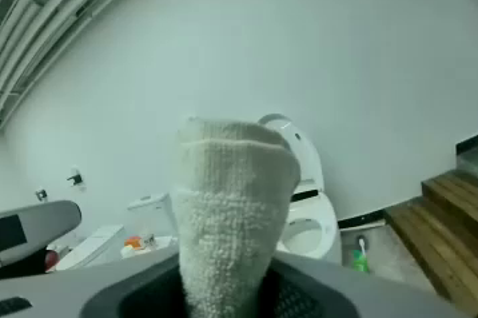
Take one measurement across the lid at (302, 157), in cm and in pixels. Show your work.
Physical size ≈ 54.3 cm
Edge pixels: (272, 114), (323, 187)
Size in pixels = √((323 - 272)² + (187 - 114)²) = 89 px
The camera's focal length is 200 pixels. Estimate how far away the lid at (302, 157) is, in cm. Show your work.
Depth = focal length × physical size / size in pixels = 200 × 54.3 / 89 = 122.0 cm
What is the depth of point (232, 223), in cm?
7.1
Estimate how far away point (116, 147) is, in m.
1.793
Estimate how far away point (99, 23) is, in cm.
159.2
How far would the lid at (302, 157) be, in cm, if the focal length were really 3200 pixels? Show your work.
Depth = focal length × physical size / size in pixels = 3200 × 54.3 / 89 = 1952.4 cm
